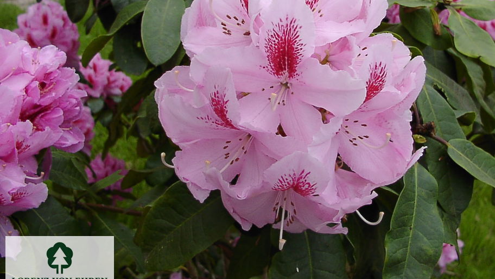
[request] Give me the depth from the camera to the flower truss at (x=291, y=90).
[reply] approximately 44.3 centimeters
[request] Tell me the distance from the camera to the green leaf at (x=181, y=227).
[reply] approximately 51.7 centimeters
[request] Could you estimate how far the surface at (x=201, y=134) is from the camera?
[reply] approximately 45.1 centimeters
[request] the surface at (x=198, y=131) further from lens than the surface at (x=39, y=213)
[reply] nope
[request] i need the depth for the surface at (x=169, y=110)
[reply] approximately 44.5 centimeters
